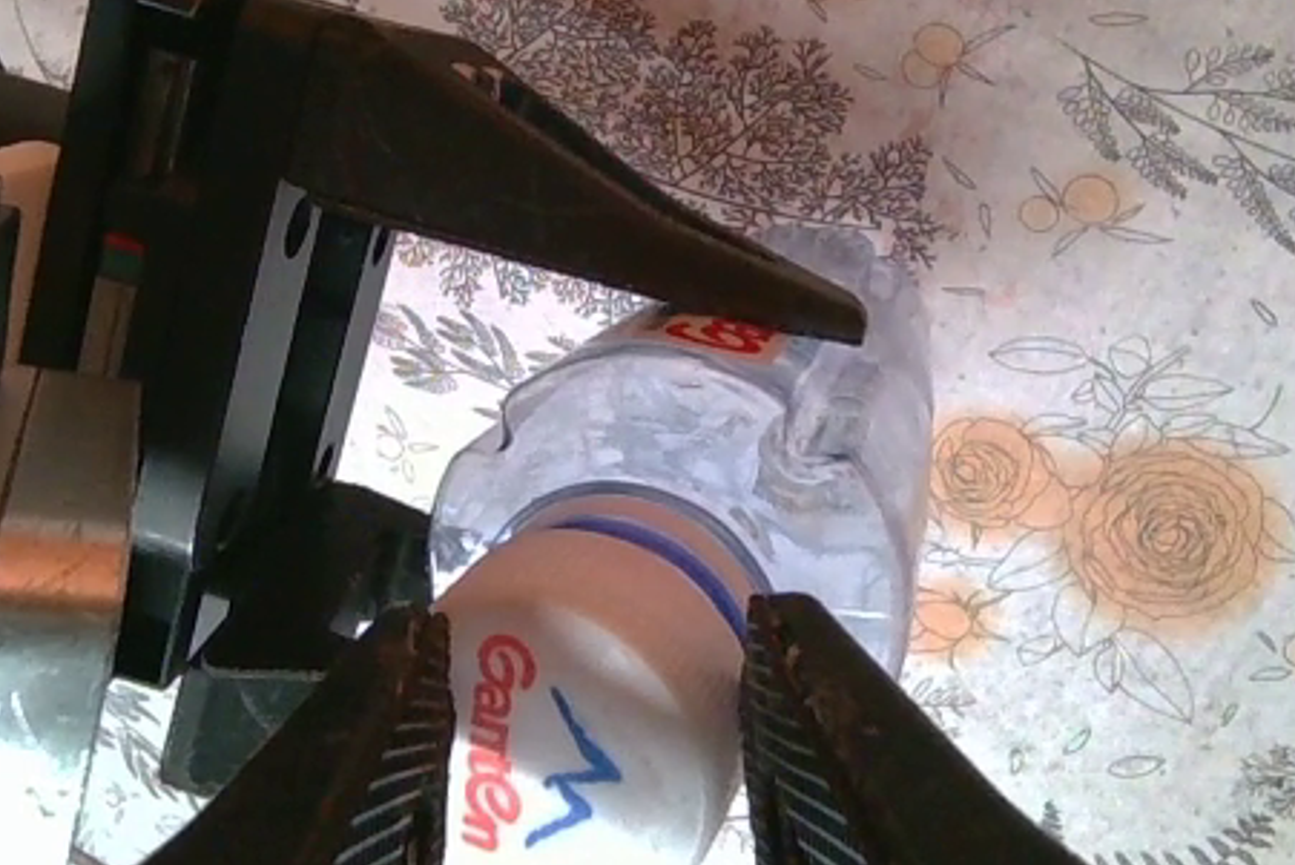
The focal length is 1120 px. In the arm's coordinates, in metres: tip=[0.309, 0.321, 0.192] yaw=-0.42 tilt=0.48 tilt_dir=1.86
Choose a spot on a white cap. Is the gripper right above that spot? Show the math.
White cap: at (595, 648)
Going straight down, the gripper lands at: (602, 652)
Error right in the picture ≈ 0.002 m
Error up in the picture ≈ 0.004 m
Picture right, in the arm's axes = (cos(yaw), sin(yaw)) = (cos(-0.42), sin(-0.42)) = (0.913, -0.408)
Picture up, in the arm's axes = (-sin(yaw), cos(yaw)) = (0.408, 0.913)
Move = error right · picture right + error up · picture up = 0.002 · (0.913, -0.408) + 0.004 · (0.408, 0.913) = (0.003, 0.003) m
New position = tip + move = (0.309, 0.321) + (0.003, 0.003) = (0.312, 0.324) m
Distance to move = √(0.003² + 0.003²) = 0.004 m
Lined up (within 0.02 m)? 0.004 < 0.02, so yes
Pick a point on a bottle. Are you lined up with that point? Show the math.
Bottle: at (693, 466)
Going straight down, the gripper lands at: (602, 652)
Error right in the picture ≈ 0.001 m
Error up in the picture ≈ 0.009 m
Picture right, in the arm's axes = (cos(yaw), sin(yaw)) = (cos(-0.42), sin(-0.42)) = (0.913, -0.408)
Picture up, in the arm's axes = (-sin(yaw), cos(yaw)) = (0.408, 0.913)
Move = error right · picture right + error up · picture up = 0.001 · (0.913, -0.408) + 0.009 · (0.408, 0.913) = (0.005, 0.008) m
New position = tip + move = (0.309, 0.321) + (0.005, 0.008) = (0.314, 0.329) m
Distance to move = √(0.005² + 0.008²) = 0.009 m
Lined up (within 0.02 m)? 0.009 < 0.02, so yes
